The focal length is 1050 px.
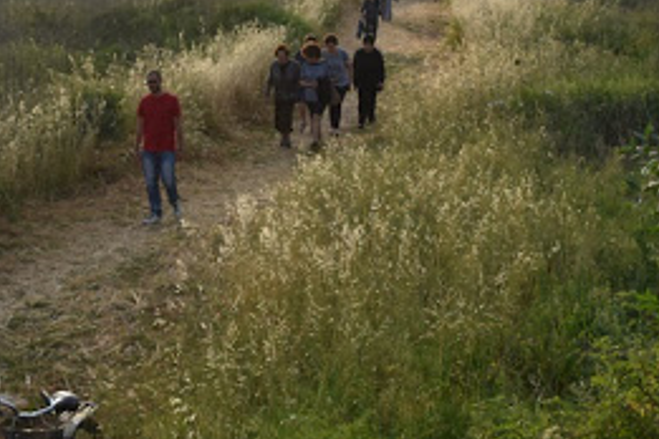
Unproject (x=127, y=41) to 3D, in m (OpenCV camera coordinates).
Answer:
(-3.38, -2.97, 17.12)

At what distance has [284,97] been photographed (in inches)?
489

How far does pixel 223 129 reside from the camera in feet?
43.4

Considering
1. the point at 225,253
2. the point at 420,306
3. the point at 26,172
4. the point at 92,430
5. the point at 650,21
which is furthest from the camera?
the point at 650,21

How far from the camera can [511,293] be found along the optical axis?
677 centimetres

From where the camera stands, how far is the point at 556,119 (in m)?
11.9

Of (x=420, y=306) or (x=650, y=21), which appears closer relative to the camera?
(x=420, y=306)

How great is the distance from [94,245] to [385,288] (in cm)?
359

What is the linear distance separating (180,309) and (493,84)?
6.61 meters

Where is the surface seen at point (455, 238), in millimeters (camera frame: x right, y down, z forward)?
(904, 125, 7701)

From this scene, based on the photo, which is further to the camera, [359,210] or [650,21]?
[650,21]

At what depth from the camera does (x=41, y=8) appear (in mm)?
18578

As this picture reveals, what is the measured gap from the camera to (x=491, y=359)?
615cm

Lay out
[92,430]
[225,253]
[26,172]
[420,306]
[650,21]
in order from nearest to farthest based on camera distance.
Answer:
[92,430]
[420,306]
[225,253]
[26,172]
[650,21]

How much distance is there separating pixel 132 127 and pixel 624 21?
31.8ft

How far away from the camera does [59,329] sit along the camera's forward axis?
7.68m

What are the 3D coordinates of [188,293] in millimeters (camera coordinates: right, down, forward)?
(-1109, 573, 8209)

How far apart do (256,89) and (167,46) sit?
106 inches

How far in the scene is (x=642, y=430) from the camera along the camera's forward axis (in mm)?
4665

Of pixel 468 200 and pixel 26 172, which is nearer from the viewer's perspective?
pixel 468 200

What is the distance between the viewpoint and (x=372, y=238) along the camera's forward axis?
7.90 metres

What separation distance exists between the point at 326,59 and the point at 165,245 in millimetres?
4287

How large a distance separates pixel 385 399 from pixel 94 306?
3.27 meters
